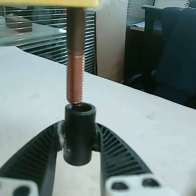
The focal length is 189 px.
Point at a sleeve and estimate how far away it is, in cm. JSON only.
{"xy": [79, 135], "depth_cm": 11.7}
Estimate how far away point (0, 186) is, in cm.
7.2
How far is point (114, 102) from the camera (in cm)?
43.0
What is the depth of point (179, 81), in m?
0.48
